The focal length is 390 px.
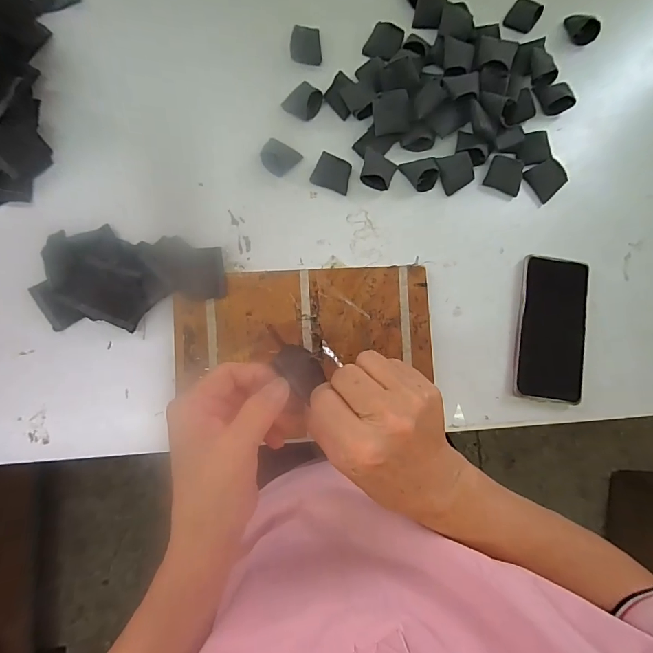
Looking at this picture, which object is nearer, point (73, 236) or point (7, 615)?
point (73, 236)

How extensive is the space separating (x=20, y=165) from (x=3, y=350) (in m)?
0.195

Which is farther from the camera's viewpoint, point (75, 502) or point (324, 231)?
point (75, 502)

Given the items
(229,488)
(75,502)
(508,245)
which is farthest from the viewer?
(75,502)

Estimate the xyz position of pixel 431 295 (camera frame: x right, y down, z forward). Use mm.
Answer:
(117, -34, 438)

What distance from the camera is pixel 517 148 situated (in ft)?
1.454

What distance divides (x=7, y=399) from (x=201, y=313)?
0.219 m

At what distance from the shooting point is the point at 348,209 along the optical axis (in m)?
0.450

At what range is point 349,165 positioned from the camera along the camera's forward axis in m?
0.445

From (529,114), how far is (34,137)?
1.807 feet

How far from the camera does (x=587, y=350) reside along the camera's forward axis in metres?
0.442

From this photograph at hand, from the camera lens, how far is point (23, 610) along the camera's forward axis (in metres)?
0.952

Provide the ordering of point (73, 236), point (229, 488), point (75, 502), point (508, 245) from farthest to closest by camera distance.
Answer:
point (75, 502) → point (508, 245) → point (73, 236) → point (229, 488)

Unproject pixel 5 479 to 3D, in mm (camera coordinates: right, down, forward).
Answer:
(-713, 340, 875)

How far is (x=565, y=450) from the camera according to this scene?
120.2 centimetres

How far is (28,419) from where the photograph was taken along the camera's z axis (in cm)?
40.6

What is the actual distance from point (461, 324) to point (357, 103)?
27.7cm

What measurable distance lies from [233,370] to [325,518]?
169 mm

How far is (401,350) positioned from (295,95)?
0.318 metres

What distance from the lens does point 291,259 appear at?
441 millimetres

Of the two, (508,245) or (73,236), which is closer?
(73,236)

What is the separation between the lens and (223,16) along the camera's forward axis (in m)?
0.533

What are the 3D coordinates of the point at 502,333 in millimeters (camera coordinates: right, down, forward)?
(200, 7, 448)
